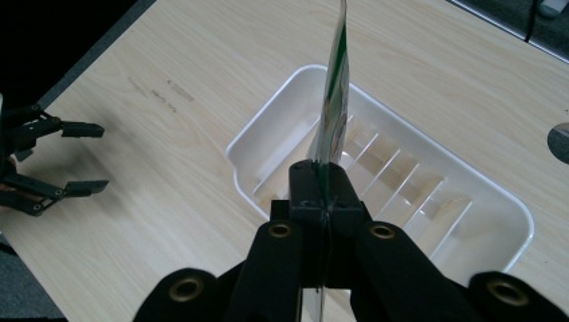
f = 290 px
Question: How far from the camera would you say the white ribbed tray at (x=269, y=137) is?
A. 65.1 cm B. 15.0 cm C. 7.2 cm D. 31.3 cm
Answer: D

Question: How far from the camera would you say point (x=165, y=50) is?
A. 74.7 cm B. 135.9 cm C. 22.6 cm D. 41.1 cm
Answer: D

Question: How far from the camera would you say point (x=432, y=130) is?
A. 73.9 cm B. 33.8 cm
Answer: B

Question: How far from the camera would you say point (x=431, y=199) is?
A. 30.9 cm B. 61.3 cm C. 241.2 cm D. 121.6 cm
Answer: A

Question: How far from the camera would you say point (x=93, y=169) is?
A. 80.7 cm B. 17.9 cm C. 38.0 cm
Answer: C

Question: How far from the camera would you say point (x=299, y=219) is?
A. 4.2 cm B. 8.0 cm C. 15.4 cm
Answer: B

